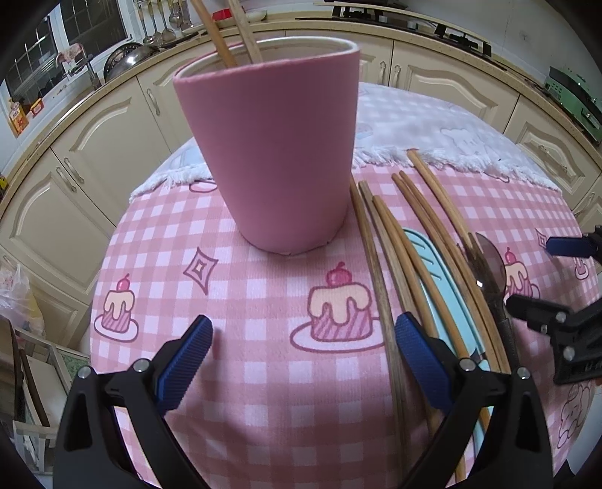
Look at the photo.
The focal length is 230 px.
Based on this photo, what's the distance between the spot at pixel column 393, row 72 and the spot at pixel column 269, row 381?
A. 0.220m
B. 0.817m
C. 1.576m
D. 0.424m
B
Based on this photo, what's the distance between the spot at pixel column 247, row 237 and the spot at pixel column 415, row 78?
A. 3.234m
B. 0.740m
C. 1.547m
B
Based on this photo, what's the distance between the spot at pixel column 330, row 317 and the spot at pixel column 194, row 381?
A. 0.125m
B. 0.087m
B
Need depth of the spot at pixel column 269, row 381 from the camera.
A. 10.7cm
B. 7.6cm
A
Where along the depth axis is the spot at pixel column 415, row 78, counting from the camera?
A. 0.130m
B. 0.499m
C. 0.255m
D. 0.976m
B
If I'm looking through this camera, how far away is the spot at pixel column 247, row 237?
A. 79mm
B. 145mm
B
